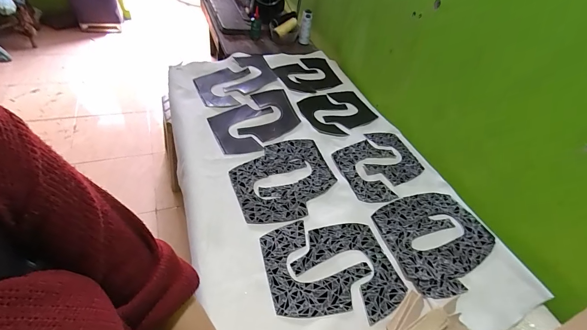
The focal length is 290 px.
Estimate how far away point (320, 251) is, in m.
0.545
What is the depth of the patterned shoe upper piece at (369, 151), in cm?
75.7
